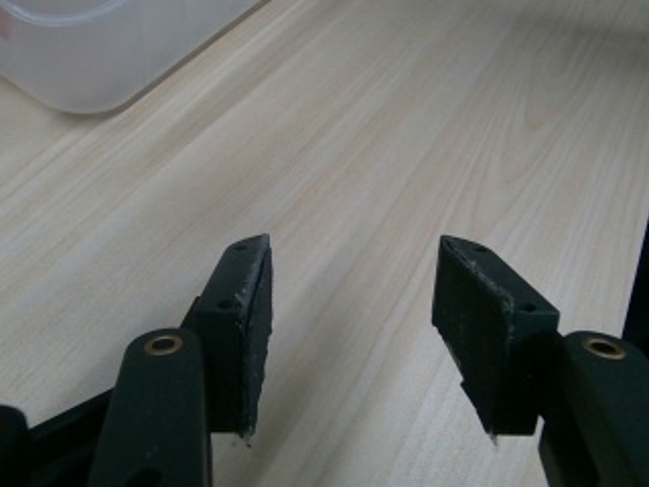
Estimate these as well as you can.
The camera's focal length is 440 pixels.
The depth of the spot at pixel x=345, y=165 is 19.1 cm.
Between the spot at pixel x=289, y=74 and the spot at pixel x=242, y=191, the greater distance from the camera belongs to the spot at pixel x=289, y=74.
The straight-line distance between the spot at pixel x=284, y=120 and the spot at pixel x=345, y=165 is 3.4 cm.
Along the camera's viewing axis, the spot at pixel x=284, y=120 is 19.6 cm out.
From the look of it, the spot at pixel x=104, y=141 is 17.2 cm from the camera.
